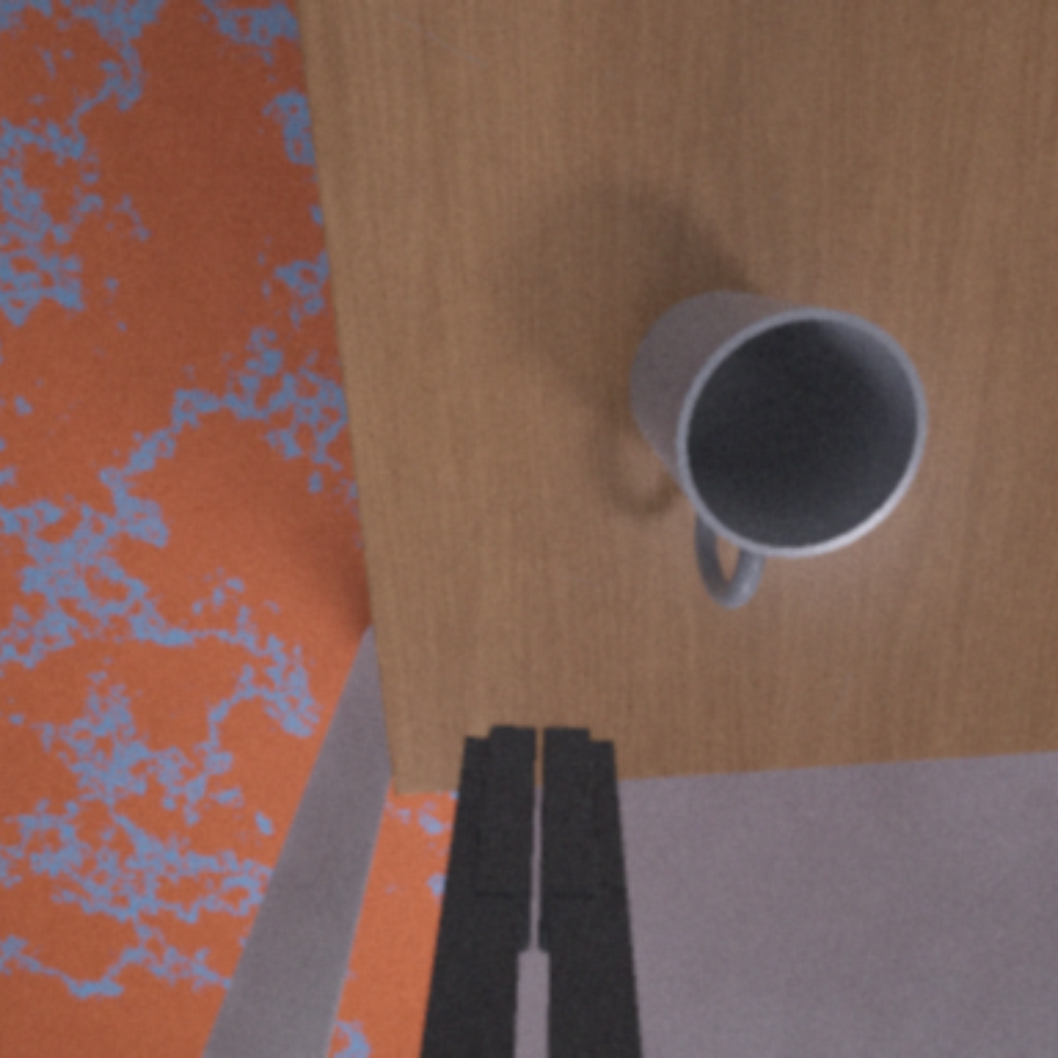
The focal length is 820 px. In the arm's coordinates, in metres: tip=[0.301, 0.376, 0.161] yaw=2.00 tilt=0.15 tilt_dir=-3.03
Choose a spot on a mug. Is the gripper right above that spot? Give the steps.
Mug: pixel (778, 425)
Going straight down, the gripper lands at: (523, 459)
Offset right in the image ≈ 0.114 m
Offset up in the image ≈ 0.018 m
Image right, in the arm's axes = (cos(yaw), sin(yaw)) = (cos(2.00), sin(2.00)) = (-0.416, 0.909)
Image up, in the arm's axes = (-sin(yaw), cos(yaw)) = (-0.909, -0.416)
Move = offset right × image right + offset up × image up = 0.114 × (-0.416, 0.909) + 0.018 × (-0.909, -0.416) = (-0.064, 0.096) m
Goal = tip + move = (0.301, 0.376) + (-0.064, 0.096) = (0.237, 0.472) m
Length of the move = √((-0.064)² + 0.096²) = 0.115 m
Lined up (within 0.02 m)? 0.115 ≥ 0.02, so no
